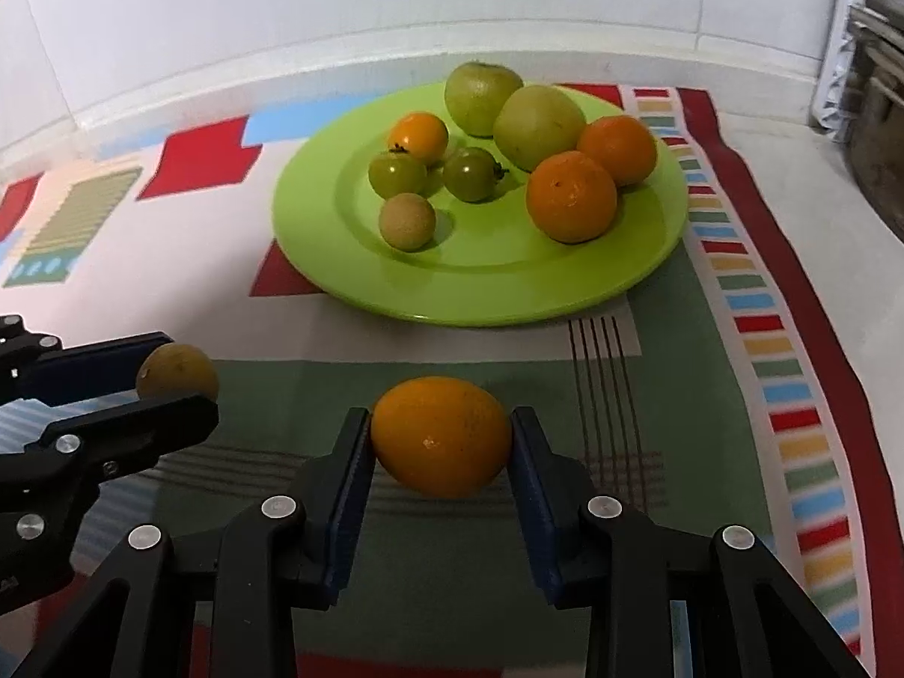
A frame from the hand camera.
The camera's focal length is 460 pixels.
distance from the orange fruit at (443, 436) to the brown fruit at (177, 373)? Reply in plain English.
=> It comes to 3.3 inches.
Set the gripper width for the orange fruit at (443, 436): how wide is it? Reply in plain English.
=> Maybe 1.3 inches.
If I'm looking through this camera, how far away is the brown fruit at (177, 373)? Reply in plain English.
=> 4.8 inches from the camera.
